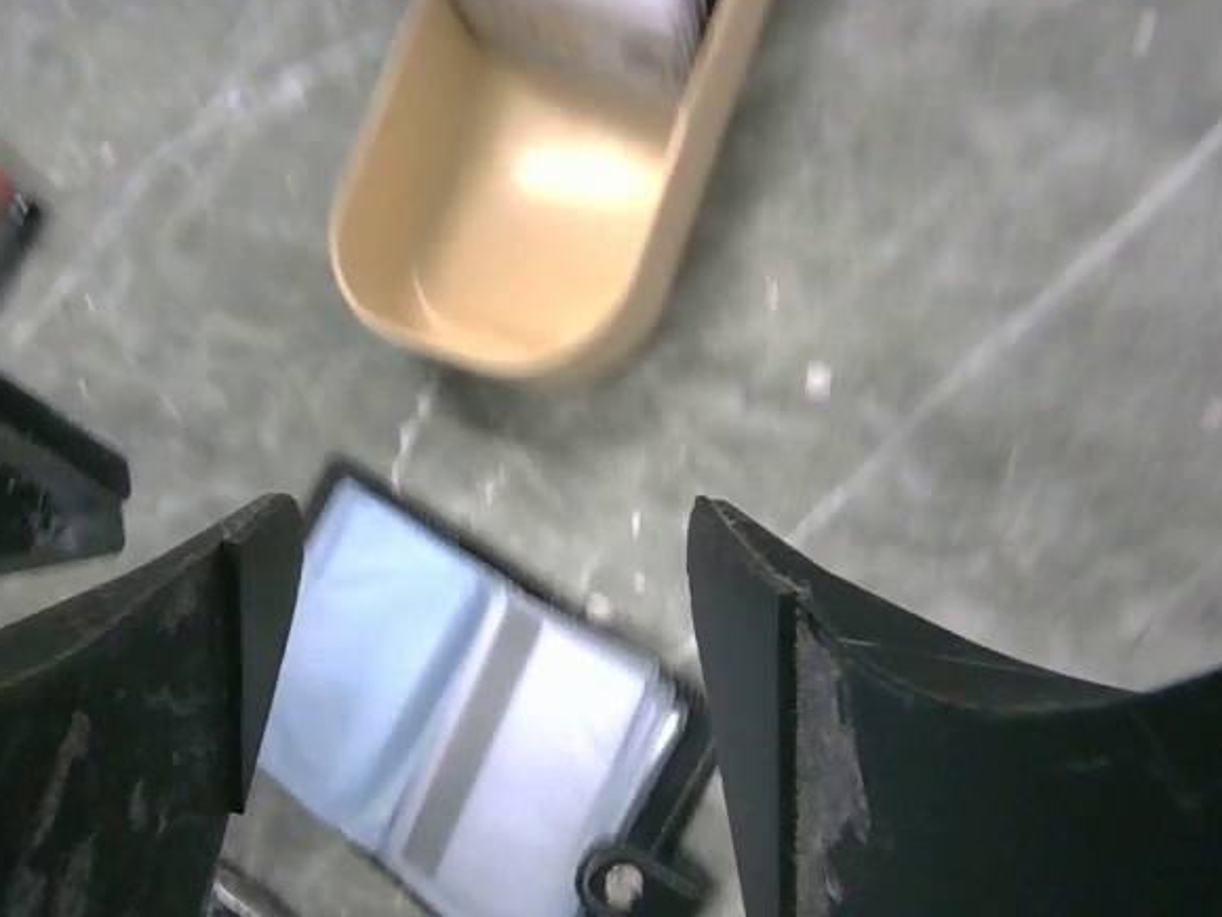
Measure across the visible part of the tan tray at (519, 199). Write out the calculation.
Actual span ≈ 10.9 cm
Edges: (391, 55), (710, 168)
Span in the image = √((710 − 391)² + (168 − 55)²) = 338 px
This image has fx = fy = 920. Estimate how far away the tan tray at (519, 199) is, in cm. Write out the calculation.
Distance from the camera = focal length × actual span / span in the image = 920 × 10.9 / 338 = 29.7 cm
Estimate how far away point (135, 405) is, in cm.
36.0
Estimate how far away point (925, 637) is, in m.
0.086
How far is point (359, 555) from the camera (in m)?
0.303
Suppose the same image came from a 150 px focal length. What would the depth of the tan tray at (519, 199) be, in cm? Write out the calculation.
Distance from the camera = focal length × actual span / span in the image = 150 × 10.9 / 338 = 4.8 cm
